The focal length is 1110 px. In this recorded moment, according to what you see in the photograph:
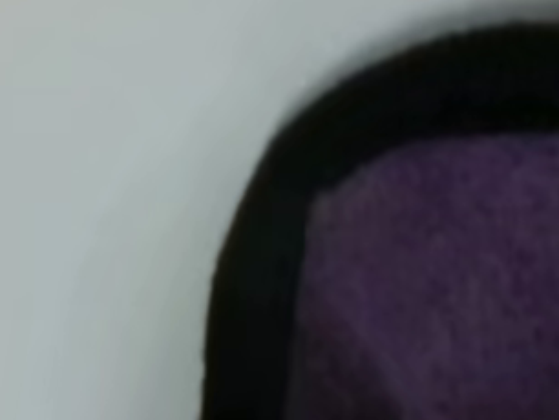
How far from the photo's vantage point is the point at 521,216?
0.375 ft

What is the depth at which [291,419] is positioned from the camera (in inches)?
4.72

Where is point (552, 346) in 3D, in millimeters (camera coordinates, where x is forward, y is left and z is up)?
(114, -27, -14)

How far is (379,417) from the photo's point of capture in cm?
11.9

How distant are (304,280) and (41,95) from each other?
0.111 feet

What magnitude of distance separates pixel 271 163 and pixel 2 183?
29mm

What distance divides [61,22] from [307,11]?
0.082 ft

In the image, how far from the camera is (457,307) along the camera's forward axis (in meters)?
0.115

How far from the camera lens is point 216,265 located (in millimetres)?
119

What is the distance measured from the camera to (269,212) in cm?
11.8

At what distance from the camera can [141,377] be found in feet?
0.404

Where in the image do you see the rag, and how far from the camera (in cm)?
[519, 311], 11.4 cm

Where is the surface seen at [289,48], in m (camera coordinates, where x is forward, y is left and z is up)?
(0.111, -0.001, 0.016)

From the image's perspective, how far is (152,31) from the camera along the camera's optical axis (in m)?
0.112

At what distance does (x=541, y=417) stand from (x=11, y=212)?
0.060 meters
